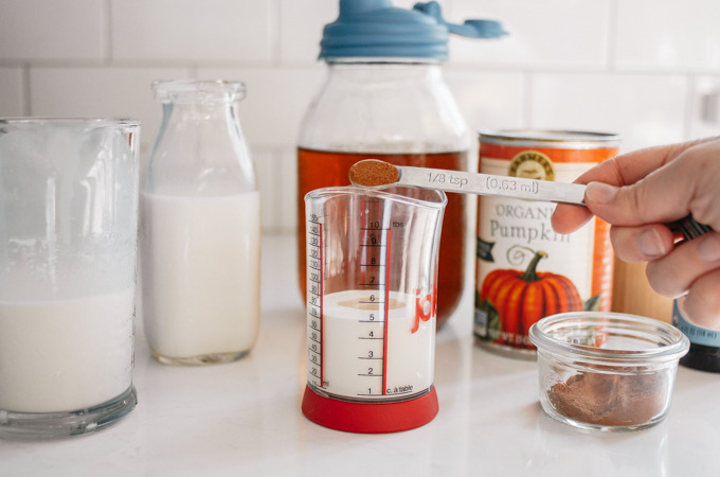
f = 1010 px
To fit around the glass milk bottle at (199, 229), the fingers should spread 57 mm.
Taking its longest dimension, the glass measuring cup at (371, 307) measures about 101 mm.
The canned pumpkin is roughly 66 mm across.
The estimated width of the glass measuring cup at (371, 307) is 54 mm.
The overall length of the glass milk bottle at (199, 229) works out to 137 mm.
